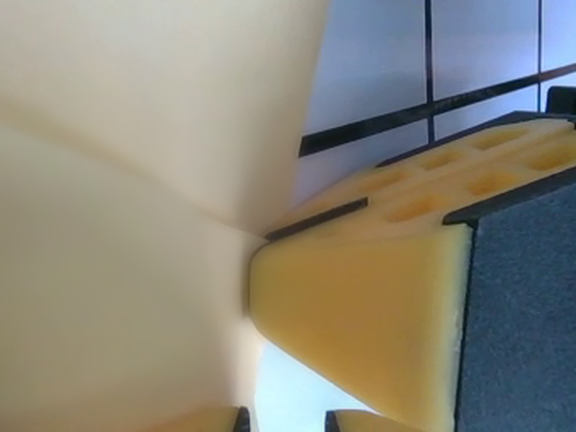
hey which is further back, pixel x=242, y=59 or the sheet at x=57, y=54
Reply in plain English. Pixel x=242, y=59 is the farther one.
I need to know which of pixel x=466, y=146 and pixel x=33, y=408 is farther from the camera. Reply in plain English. Pixel x=466, y=146 lies farther out.
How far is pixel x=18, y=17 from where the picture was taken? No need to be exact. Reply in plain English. Around 76 mm.
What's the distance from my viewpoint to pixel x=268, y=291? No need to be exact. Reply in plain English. Around 111 mm.
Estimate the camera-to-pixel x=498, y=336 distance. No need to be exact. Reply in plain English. It's roughly 92 mm from the lens.
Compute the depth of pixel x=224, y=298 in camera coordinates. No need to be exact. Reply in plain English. 111 mm.
